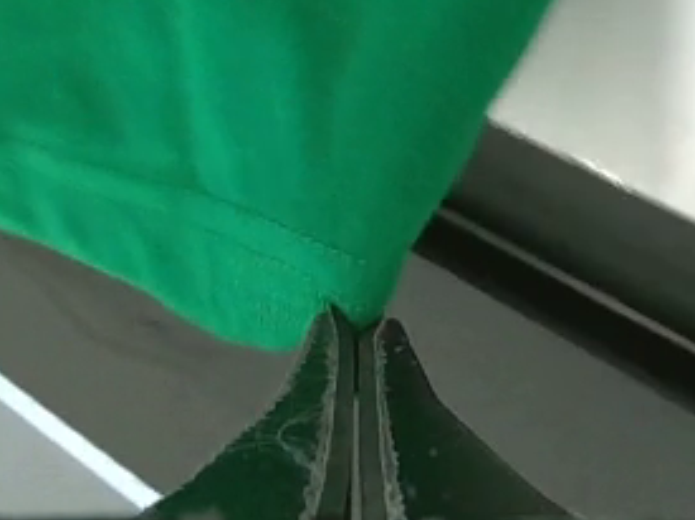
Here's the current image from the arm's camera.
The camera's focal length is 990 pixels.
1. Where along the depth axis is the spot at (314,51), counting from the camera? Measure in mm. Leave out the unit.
167
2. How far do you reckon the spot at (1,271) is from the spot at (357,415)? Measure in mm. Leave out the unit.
215
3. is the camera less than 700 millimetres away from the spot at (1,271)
Yes
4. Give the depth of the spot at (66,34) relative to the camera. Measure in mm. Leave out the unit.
193
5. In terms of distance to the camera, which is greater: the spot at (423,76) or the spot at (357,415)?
spot at (423,76)
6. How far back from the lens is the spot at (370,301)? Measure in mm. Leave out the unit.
152
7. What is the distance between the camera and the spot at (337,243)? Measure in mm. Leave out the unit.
155
